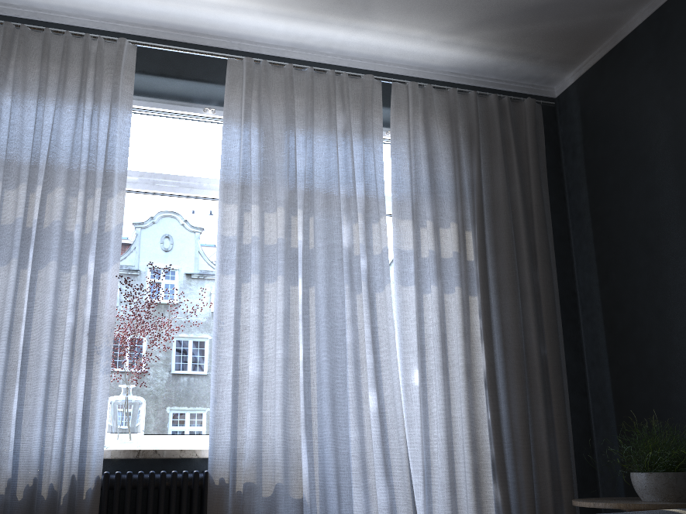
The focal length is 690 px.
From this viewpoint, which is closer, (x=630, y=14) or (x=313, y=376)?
(x=313, y=376)

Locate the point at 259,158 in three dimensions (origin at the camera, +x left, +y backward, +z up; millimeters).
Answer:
(416, -3420, 491)

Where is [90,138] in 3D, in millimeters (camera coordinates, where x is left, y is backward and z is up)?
(1164, -3163, 548)

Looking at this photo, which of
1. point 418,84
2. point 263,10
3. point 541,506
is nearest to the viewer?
point 541,506

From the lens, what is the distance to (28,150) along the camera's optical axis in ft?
10.2

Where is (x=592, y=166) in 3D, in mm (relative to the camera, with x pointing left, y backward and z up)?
(-1405, -3899, 508)

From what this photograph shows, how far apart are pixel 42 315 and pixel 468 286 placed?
2012 mm

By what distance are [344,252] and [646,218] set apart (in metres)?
1.52

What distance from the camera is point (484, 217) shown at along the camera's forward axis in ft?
12.0

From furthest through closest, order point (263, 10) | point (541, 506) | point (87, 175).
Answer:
point (263, 10) > point (541, 506) > point (87, 175)

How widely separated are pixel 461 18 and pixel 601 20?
744mm

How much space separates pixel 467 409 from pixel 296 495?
3.10 feet

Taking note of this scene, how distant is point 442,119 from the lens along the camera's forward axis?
3.81m

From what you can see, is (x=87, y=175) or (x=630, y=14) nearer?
(x=87, y=175)

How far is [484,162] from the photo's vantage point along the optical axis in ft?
12.5

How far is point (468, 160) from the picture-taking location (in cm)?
378

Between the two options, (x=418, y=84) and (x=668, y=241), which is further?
(x=418, y=84)

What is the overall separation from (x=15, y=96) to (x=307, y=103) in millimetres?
1380

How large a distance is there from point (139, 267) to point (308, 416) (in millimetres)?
1180

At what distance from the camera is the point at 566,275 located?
13.0 feet

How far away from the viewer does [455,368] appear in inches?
132

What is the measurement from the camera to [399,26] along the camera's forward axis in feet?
12.1

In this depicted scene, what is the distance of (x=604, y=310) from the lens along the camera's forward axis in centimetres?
370
